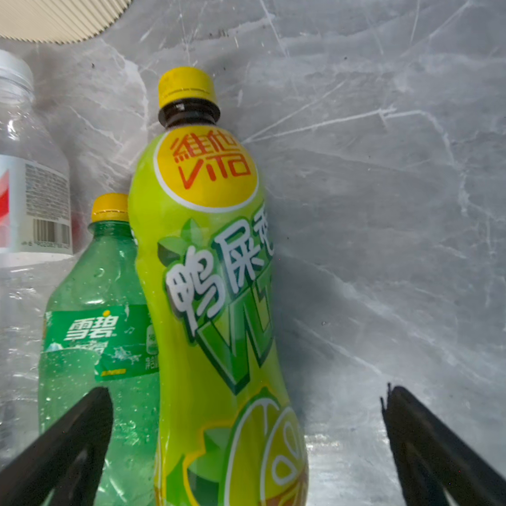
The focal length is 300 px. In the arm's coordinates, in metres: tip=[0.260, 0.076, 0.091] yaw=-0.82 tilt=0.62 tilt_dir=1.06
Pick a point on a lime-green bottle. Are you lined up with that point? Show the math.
Lime-green bottle: at (214, 296)
Spot straight below the gripper: (256, 380)
Gap right in the picture ≈ -0.014 m
Gap up in the picture ≈ 0.030 m
Picture right, in the arm's axes = (cos(yaw), sin(yaw)) = (cos(-0.82), sin(-0.82)) = (0.682, -0.731)
Picture up, in the arm's axes = (-sin(yaw), cos(yaw)) = (0.731, 0.682)
Move = gap right × picture right + gap up × picture up = -0.014 × (0.682, -0.731) + 0.030 × (0.731, 0.682) = (0.012, 0.031) m
Goal = tip + move = (0.260, 0.076) + (0.012, 0.031) = (0.272, 0.107) m
Length of the move = √(0.012² + 0.031²) = 0.033 m
Lined up (within 0.02 m)? 0.033 ≥ 0.02, so no
